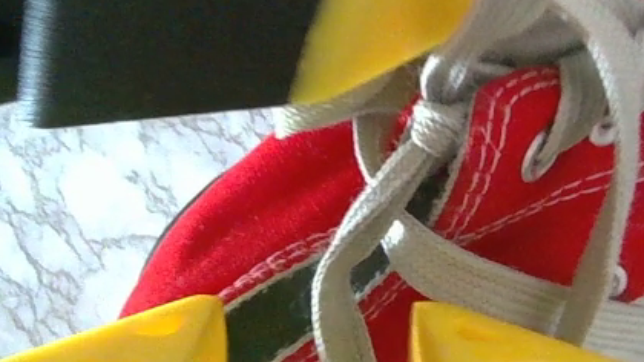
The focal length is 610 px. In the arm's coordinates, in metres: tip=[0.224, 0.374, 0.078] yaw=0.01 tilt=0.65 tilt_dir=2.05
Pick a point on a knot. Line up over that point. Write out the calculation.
Knot: at (436, 123)
Going straight down, the gripper lands at: (326, 325)
Offset right in the image ≈ 0.018 m
Offset up in the image ≈ 0.032 m
Image right, in the arm's axes = (cos(yaw), sin(yaw)) = (cos(0.01), sin(0.01)) = (1.000, 0.010)
Image up, in the arm's axes = (-sin(yaw), cos(yaw)) = (-0.010, 1.000)
Move = offset right × image right + offset up × image up = 0.018 × (1.000, 0.010) + 0.032 × (-0.010, 1.000) = (0.018, 0.032) m
New position = tip + move = (0.224, 0.374) + (0.018, 0.032) = (0.242, 0.406) m
Distance to move = √(0.018² + 0.032²) = 0.037 m
Lined up before the move (within 0.02 m)? 0.037 ≥ 0.02, so no
